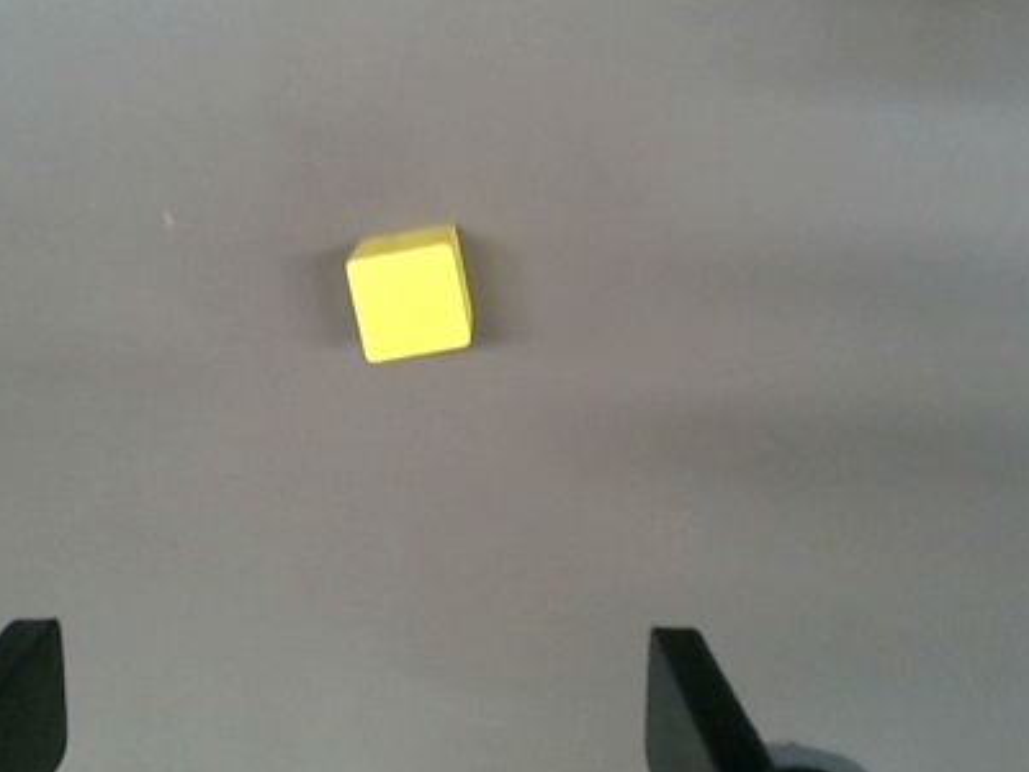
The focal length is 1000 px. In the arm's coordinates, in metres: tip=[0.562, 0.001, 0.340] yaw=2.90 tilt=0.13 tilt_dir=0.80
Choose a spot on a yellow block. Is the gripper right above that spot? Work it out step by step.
Yellow block: at (412, 294)
Where the gripper would land: (441, 276)
Offset right in the picture ≈ -0.013 m
Offset up in the picture ≈ -0.008 m
Picture right, in the arm's axes = (cos(yaw), sin(yaw)) = (cos(2.90), sin(2.90)) = (-0.971, 0.239)
Picture up, in the arm's axes = (-sin(yaw), cos(yaw)) = (-0.239, -0.971)
Move = offset right · picture right + offset up · picture up = -0.013 · (-0.971, 0.239) + (-0.008) · (-0.239, -0.971) = (0.015, 0.005) m
Target = tip + move = (0.562, 0.001) + (0.015, 0.005) = (0.577, 0.006) m
Length of the move = √(0.015² + 0.005²) = 0.016 m
Lined up (within 0.02 m)? 0.016 < 0.02, so yes
